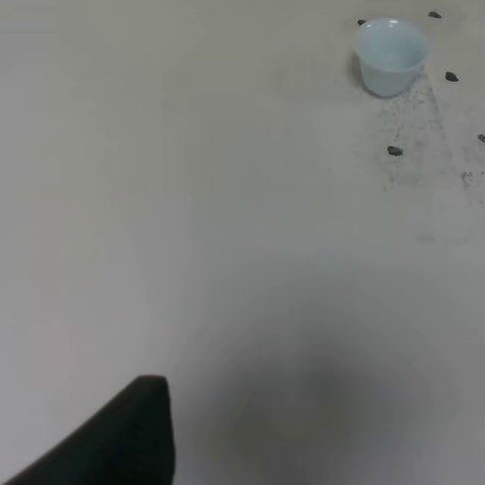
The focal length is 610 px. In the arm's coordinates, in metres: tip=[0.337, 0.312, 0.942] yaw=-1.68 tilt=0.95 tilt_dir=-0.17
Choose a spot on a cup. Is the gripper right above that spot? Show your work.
Cup: at (391, 47)
Where the gripper would land: below the picture
Error right in the picture ≈ 0.068 m
Error up in the picture ≈ 0.336 m
Picture right, in the arm's axes = (cos(yaw), sin(yaw)) = (cos(-1.68), sin(-1.68)) = (-0.109, -0.994)
Picture up, in the arm's axes = (-sin(yaw), cos(yaw)) = (0.994, -0.109)
Move = error right × picture right + error up × picture up = 0.068 × (-0.109, -0.994) + 0.336 × (0.994, -0.109) = (0.327, -0.104) m
Goal = tip + move = (0.337, 0.312) + (0.327, -0.104) = (0.664, 0.208) m
Length of the move = √(0.327² + (-0.104)²) = 0.343 m
Lined up (within 0.02 m)? 0.343 ≥ 0.02, so no
